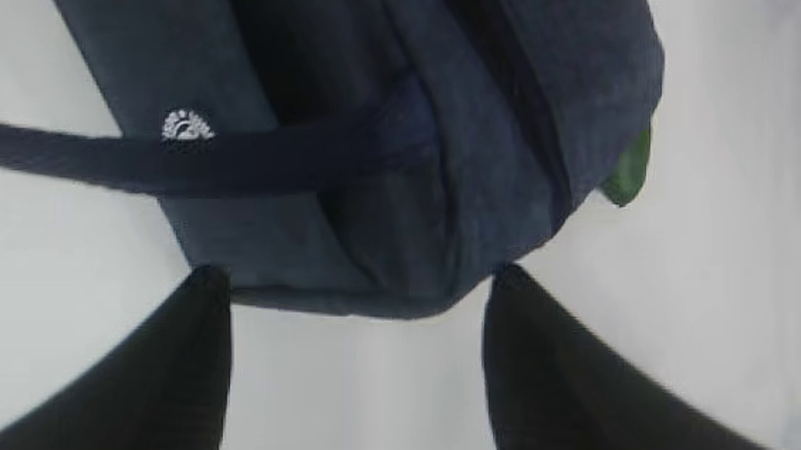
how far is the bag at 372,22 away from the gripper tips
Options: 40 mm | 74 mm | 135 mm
74 mm

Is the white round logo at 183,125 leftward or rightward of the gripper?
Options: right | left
left

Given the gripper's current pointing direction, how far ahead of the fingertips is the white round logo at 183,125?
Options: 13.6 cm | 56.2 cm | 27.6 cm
13.6 cm

